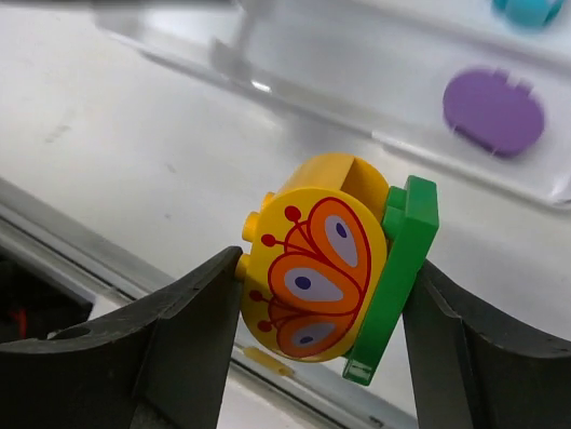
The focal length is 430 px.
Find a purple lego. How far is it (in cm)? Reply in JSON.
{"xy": [497, 115], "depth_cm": 25.7}
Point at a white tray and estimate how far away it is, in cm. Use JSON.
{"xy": [351, 35], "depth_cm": 31.3}
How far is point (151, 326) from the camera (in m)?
0.08
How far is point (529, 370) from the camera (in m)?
0.05
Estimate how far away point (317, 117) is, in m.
0.32
